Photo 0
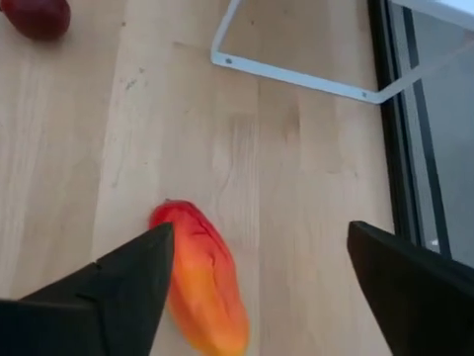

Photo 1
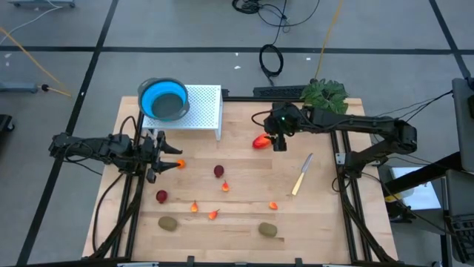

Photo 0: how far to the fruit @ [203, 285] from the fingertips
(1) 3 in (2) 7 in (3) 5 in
3
